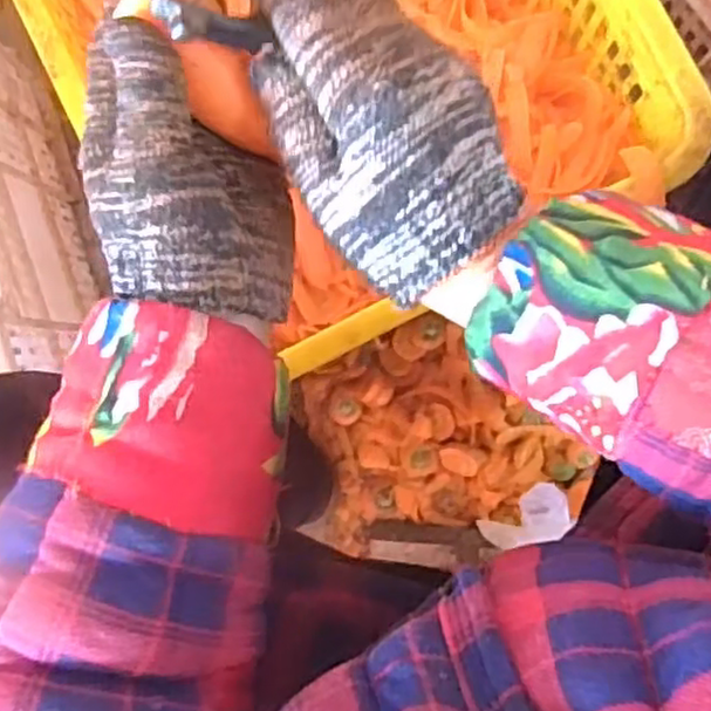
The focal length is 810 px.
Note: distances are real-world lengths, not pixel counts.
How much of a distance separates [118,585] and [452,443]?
21.37 inches

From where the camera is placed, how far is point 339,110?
0.265 meters

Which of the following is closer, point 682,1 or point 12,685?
point 12,685

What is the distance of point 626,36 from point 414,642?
16.97 inches

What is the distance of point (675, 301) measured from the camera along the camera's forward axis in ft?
0.851

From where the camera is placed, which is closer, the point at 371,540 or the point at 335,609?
the point at 335,609

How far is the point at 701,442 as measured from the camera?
25.9 cm

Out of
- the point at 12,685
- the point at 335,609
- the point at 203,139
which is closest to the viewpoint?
the point at 12,685

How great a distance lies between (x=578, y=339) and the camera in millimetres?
268

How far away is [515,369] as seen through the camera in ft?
0.940

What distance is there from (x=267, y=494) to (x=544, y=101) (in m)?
0.438

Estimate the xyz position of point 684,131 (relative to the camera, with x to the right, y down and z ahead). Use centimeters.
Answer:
(20.3, -14.1, 50.8)

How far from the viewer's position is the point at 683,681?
0.679ft

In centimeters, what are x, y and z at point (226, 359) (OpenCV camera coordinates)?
(-4.5, 0.0, 28.1)

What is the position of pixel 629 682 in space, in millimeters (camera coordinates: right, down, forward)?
(69, 82, 218)

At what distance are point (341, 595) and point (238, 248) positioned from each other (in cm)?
16.6

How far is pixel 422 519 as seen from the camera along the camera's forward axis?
2.633 ft

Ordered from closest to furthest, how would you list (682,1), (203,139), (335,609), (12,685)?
(12,685) < (203,139) < (335,609) < (682,1)

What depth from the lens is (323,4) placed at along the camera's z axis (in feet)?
0.871

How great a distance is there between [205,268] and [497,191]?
10.5 cm

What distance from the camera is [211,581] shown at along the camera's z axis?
0.283m

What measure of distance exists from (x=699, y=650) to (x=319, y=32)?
21.0 centimetres
